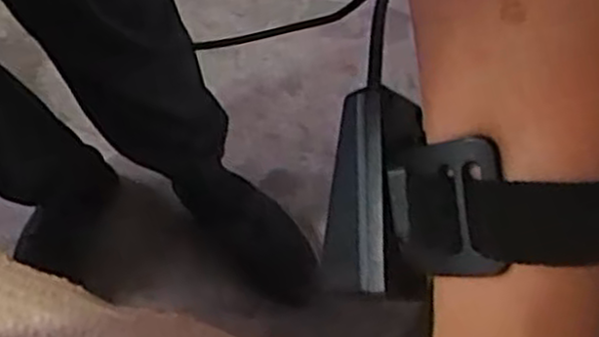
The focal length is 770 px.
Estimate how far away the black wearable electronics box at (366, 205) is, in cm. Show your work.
Endpoints: (370, 87), (373, 297)
Real span ≈ 7.1 cm
Span in the image = √((373 − 370)² + (297 − 87)²) = 210 px
Distance = focal length × real span / span in the image = 770 × 7.1 / 210 = 26.0 cm
